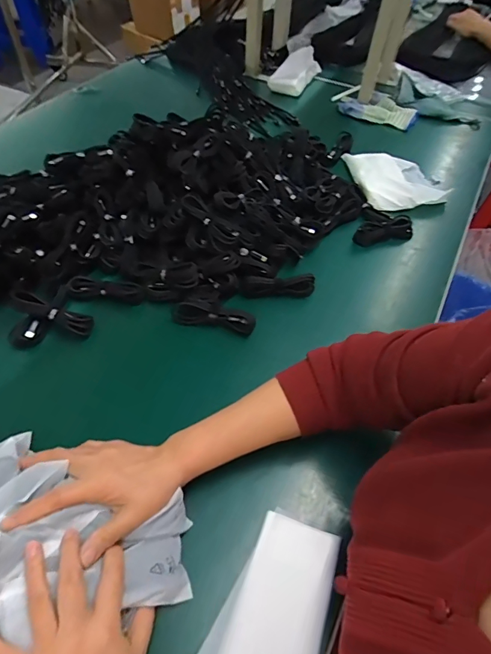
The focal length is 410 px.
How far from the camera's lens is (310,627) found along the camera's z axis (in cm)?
37.4

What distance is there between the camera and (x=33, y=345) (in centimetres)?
55.7

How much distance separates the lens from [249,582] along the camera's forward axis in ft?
1.295

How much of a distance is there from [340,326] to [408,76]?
0.967 metres

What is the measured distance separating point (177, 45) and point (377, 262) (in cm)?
101.9

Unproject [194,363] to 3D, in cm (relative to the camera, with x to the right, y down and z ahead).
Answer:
(-7.9, 5.8, 63.5)

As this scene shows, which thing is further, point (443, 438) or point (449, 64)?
point (449, 64)

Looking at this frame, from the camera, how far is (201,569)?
0.405 meters

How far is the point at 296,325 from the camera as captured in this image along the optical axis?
651 millimetres

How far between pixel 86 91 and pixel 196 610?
114.7 cm

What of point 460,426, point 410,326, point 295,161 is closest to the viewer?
point 460,426

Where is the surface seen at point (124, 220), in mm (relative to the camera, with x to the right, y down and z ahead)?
(-195, -173, 659)

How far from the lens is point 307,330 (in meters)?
0.653

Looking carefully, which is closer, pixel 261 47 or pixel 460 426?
pixel 460 426

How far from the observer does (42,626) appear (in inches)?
12.07

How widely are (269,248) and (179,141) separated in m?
0.294

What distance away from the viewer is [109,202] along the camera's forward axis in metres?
0.671

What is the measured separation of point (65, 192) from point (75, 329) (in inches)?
10.20

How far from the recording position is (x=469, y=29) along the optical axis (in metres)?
1.361

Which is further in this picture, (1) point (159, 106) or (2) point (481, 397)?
(1) point (159, 106)

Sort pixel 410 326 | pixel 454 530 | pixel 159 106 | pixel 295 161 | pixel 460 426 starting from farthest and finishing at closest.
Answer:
pixel 159 106 > pixel 295 161 > pixel 410 326 > pixel 460 426 > pixel 454 530

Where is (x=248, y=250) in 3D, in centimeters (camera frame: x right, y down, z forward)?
(0.5, -12.1, 64.7)

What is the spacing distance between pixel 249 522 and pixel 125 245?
44.1cm
